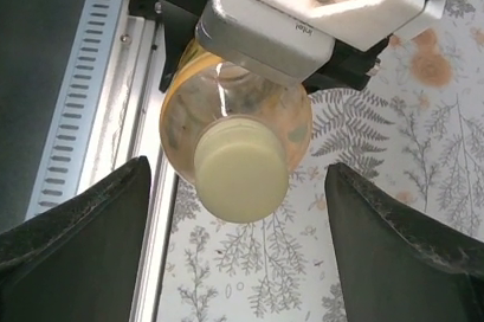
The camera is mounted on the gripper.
Input: If only the gripper can be moved, which way, left or right, should it go in the camera image to line up with the metal rail at (116,78)?
Output: left
Input: If you cropped inward from the left edge of this photo, which would be cut off first, the metal rail at (116,78) or the pale yellow cap at (240,171)?
Output: the metal rail
